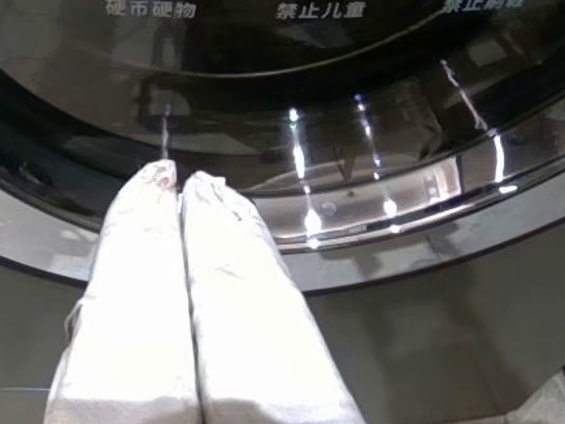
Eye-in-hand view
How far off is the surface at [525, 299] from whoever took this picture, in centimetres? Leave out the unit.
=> 65.1
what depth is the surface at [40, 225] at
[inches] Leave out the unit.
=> 17.7
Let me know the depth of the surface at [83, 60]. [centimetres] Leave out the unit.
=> 39.9
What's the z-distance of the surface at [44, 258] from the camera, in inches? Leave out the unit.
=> 18.8
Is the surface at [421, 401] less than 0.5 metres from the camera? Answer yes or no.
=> No
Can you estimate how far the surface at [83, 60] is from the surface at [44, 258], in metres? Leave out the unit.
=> 0.134
